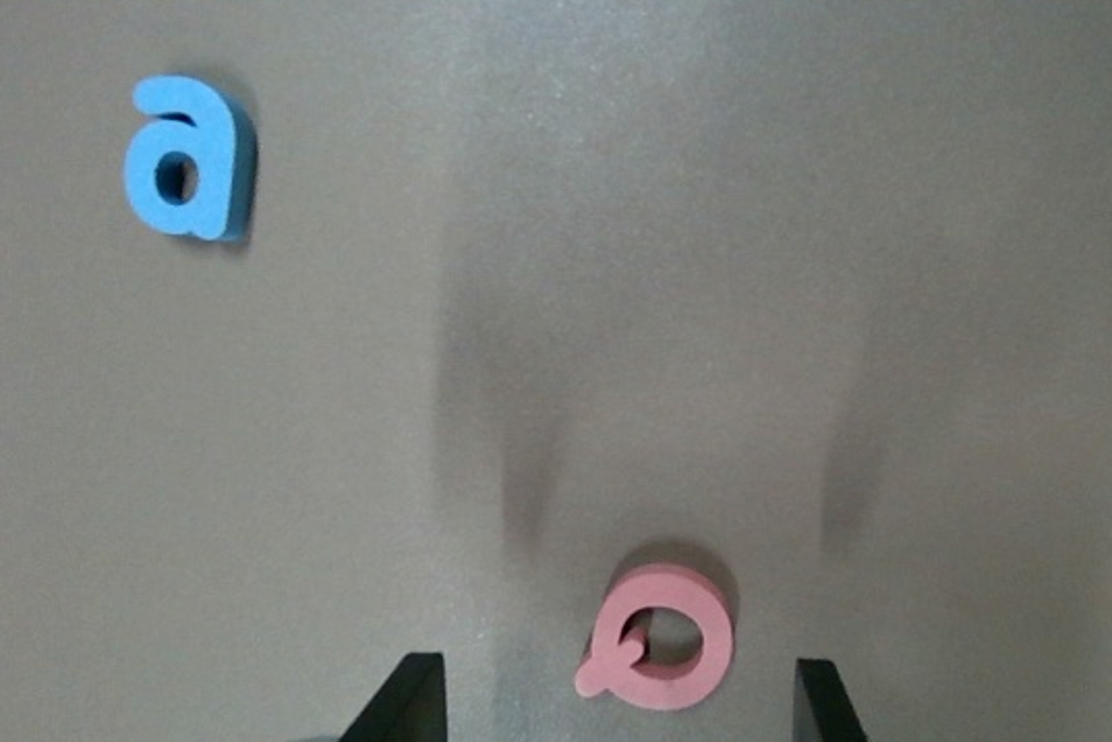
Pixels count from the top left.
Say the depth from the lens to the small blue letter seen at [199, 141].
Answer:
16.9 cm.
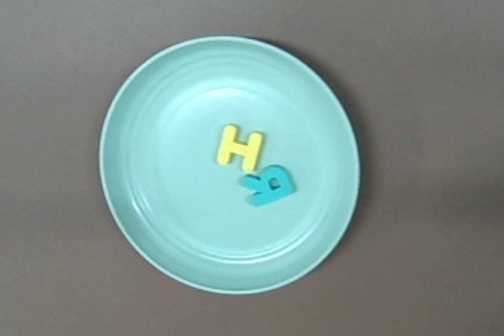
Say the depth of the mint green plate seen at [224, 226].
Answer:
47.7 cm.
